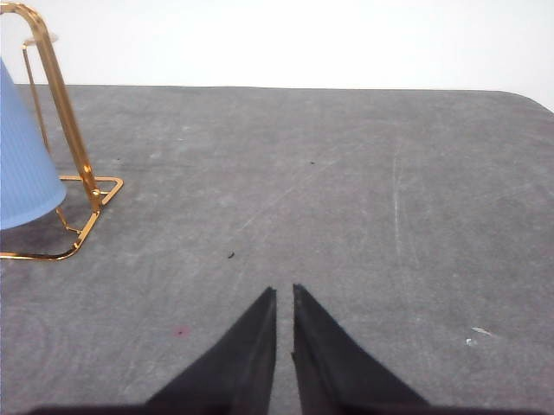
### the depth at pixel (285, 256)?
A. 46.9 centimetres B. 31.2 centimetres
B. 31.2 centimetres

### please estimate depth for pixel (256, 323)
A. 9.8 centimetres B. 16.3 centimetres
A. 9.8 centimetres

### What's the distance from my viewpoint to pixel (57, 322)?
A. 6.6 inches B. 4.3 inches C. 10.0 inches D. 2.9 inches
C. 10.0 inches

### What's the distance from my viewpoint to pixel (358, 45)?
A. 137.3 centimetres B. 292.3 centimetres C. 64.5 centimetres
C. 64.5 centimetres

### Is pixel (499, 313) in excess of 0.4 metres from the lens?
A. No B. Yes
A. No

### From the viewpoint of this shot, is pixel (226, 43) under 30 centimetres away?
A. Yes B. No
B. No

